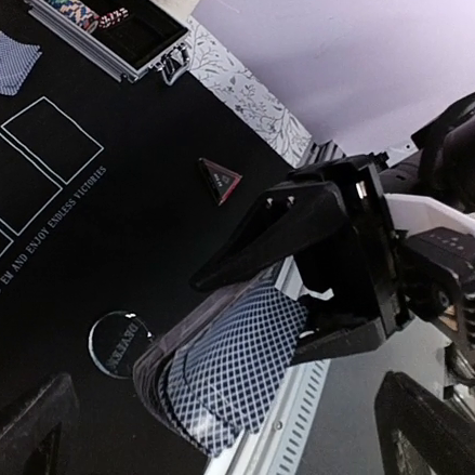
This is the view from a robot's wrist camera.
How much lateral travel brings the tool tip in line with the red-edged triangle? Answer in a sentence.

The horizontal offset in the image from the tool tip to the red-edged triangle is 0.6 centimetres left.

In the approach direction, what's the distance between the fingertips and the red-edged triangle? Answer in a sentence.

The along-axis distance from the fingertips to the red-edged triangle works out to 39.1 centimetres.

